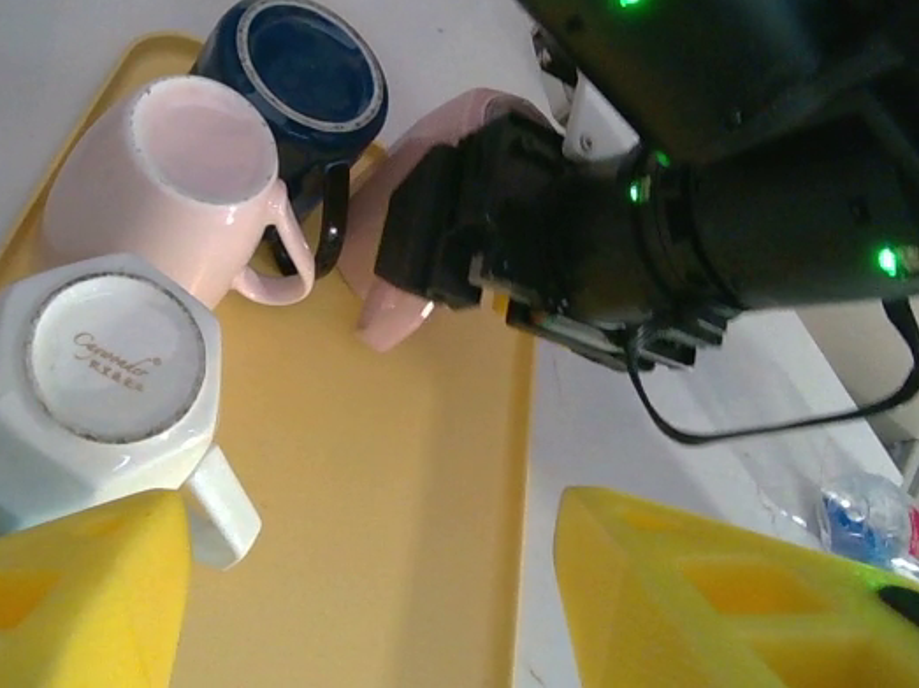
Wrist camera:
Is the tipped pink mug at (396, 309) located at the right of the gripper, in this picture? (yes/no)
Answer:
yes
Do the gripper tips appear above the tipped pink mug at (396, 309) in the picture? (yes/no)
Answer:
No.
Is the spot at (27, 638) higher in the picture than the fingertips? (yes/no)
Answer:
No.
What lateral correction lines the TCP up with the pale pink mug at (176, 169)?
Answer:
Best guess: 6.2 cm to the left.
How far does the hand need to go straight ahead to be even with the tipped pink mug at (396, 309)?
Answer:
18.6 cm from the fingertips.
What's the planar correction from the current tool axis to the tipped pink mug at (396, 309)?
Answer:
Go 1.2 cm to the right and 7.1 cm down.
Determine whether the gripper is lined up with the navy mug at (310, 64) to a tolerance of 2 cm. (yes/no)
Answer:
no
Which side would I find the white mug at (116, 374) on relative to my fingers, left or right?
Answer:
I'd say left.
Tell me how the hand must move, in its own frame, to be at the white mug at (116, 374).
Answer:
The TCP reaches the white mug at (116, 374) after a tool-frame translation of 6.6 cm to the left, 3.1 cm down and 7.9 cm forward.
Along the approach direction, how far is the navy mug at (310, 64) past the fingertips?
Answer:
23.9 cm ahead.
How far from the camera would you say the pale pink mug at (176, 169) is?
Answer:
Depth: 22.1 cm.
